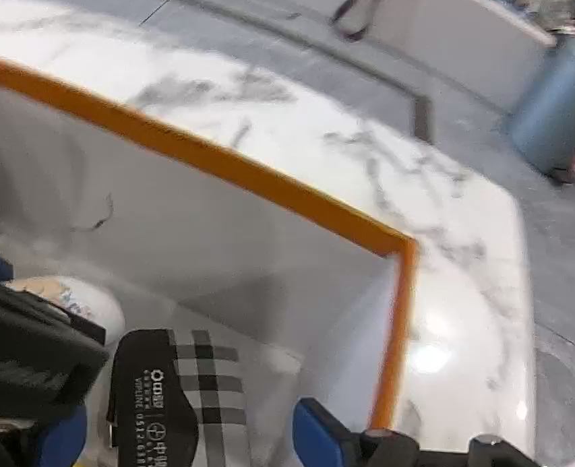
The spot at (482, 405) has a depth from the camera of 12.0 inches.
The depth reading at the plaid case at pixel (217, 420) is 8.4 inches.
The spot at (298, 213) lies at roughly 7.9 inches from the camera.
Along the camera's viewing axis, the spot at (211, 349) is 9.3 inches out.
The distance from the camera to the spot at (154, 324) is 10.0 inches.
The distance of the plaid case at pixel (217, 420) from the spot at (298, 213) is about 3.9 inches.
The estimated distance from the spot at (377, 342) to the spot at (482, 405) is 6.9 inches.
